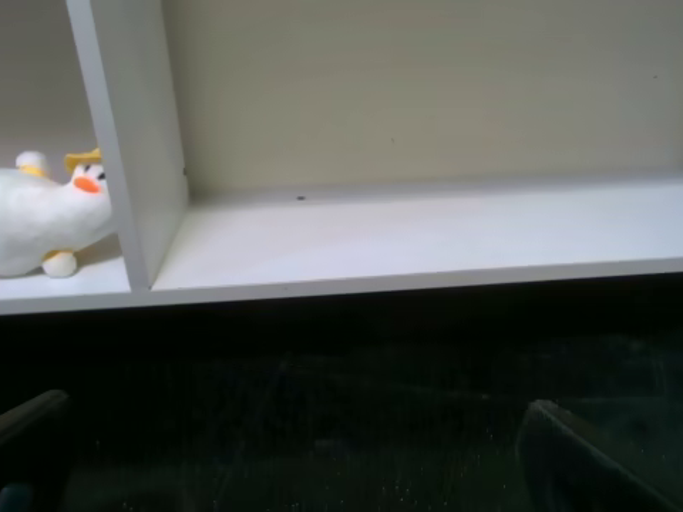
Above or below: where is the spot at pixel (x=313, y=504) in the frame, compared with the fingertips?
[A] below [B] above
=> A
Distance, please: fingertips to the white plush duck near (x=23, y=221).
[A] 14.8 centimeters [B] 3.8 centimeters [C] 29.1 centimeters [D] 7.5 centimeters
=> C
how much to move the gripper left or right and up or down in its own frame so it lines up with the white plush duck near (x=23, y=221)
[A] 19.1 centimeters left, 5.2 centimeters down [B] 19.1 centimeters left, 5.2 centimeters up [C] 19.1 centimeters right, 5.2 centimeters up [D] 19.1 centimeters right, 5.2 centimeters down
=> A
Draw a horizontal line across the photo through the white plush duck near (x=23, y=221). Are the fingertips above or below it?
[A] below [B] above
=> A
